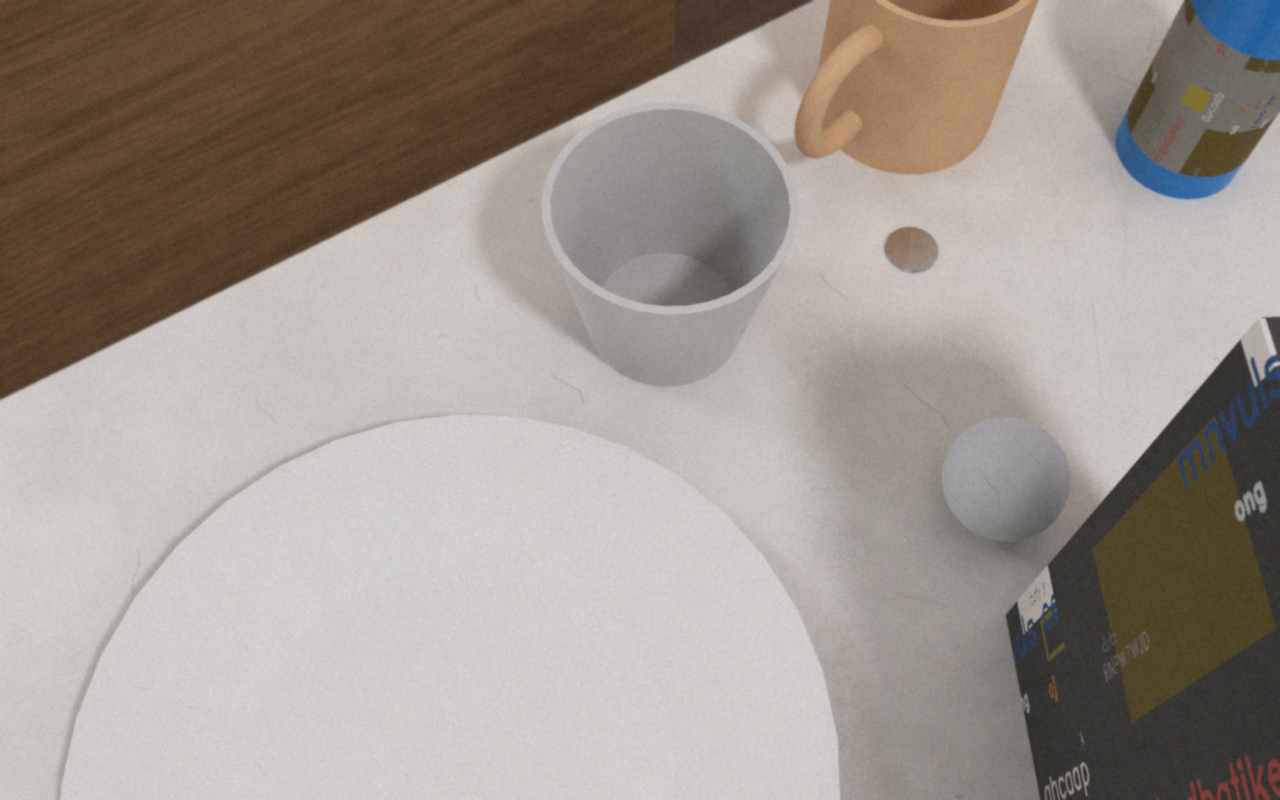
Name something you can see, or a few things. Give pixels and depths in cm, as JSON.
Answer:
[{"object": "mug", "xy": [910, 80], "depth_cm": 48.0}, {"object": "coin", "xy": [911, 249], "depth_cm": 51.0}]

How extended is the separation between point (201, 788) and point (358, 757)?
50 millimetres

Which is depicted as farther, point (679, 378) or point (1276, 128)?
point (1276, 128)

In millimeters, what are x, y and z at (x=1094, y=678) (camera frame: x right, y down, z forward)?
(128, 79, 363)

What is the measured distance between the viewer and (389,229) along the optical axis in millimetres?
516

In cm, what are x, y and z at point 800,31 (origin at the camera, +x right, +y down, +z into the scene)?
(7.0, -16.2, 56.3)

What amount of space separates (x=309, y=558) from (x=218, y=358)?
0.316 feet

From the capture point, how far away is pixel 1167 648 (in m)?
0.314

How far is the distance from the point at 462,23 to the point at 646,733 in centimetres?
69.4

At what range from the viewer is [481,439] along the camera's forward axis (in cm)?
45.8

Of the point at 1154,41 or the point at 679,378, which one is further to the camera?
the point at 1154,41

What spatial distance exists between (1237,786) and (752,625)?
175 millimetres

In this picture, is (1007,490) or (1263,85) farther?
(1263,85)

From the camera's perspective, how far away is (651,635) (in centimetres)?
43.4

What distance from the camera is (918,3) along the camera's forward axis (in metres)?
0.542

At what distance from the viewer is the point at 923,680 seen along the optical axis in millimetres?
434

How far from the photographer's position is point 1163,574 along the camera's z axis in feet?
1.033

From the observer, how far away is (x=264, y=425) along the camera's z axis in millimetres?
476
